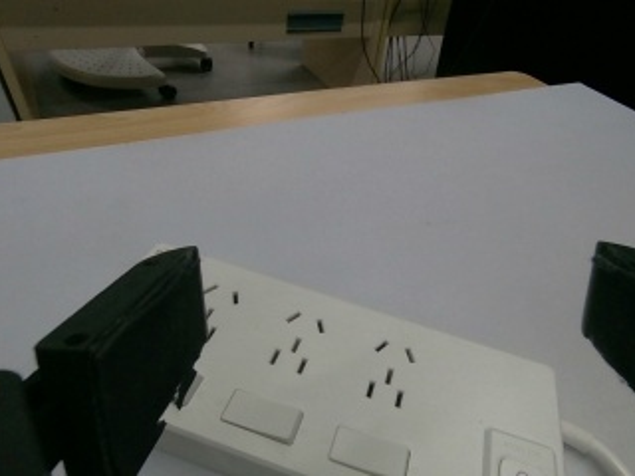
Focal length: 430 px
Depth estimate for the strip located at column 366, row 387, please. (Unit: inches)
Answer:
7.2
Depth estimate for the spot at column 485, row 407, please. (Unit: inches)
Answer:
7.1
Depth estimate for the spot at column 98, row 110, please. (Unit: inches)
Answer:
65.9
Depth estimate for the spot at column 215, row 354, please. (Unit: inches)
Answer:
7.5
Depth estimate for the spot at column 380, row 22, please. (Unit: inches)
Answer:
65.0
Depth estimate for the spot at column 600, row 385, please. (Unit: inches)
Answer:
8.7
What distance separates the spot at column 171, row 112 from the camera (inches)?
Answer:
17.3
